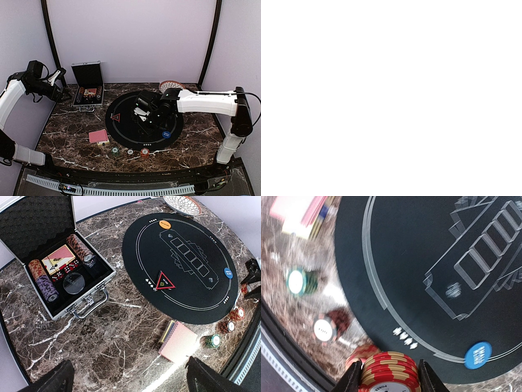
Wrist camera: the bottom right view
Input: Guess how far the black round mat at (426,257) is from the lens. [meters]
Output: 0.180 meters
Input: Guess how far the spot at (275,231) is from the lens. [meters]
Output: 0.189 meters
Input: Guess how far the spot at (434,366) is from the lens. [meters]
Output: 0.196 meters
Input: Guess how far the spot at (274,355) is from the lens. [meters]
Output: 0.215 meters
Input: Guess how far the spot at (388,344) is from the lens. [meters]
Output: 0.196 meters
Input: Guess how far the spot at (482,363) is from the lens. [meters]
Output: 0.188 meters
